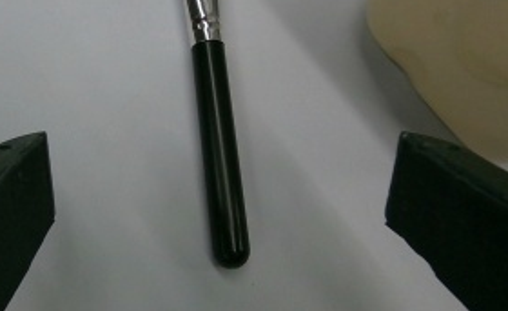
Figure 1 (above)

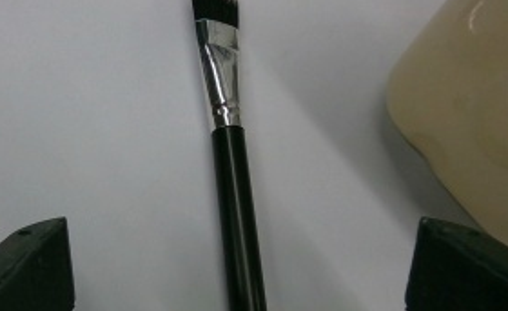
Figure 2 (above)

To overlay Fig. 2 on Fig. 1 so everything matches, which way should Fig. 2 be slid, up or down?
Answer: up
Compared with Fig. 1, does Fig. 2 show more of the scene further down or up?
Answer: up
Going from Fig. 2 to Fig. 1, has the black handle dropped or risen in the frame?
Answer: risen
